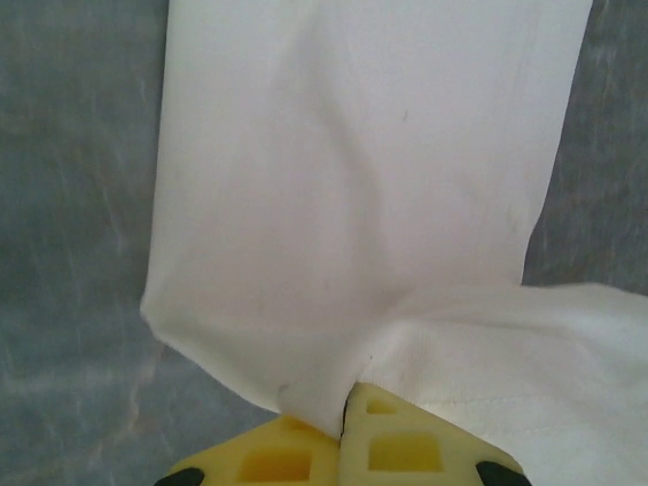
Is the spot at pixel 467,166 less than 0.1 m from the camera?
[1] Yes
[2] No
2
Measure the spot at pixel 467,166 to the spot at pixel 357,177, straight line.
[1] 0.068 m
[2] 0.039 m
1
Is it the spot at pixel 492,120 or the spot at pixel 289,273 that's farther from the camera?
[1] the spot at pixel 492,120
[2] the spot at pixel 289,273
1
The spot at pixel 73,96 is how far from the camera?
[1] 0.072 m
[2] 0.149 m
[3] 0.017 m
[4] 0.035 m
2
